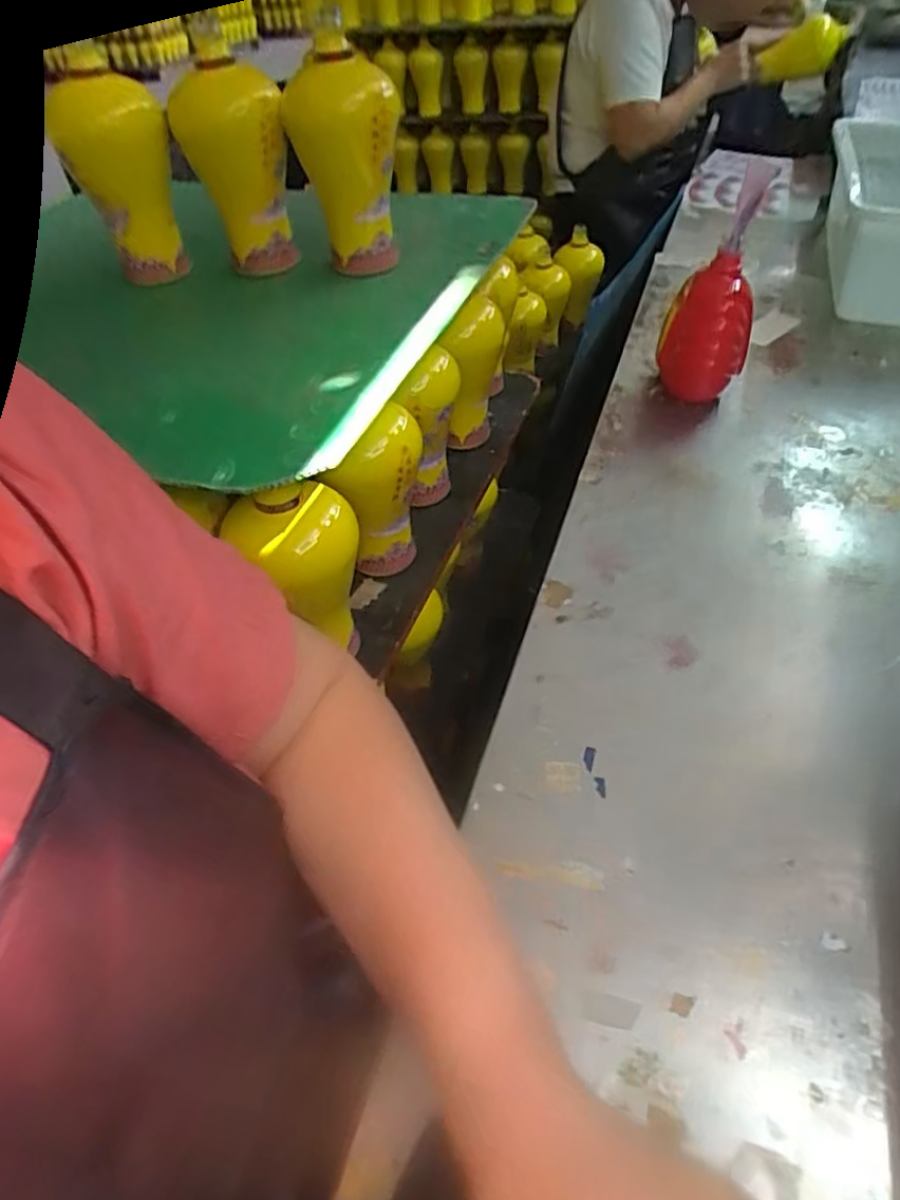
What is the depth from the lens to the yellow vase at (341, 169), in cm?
61.4
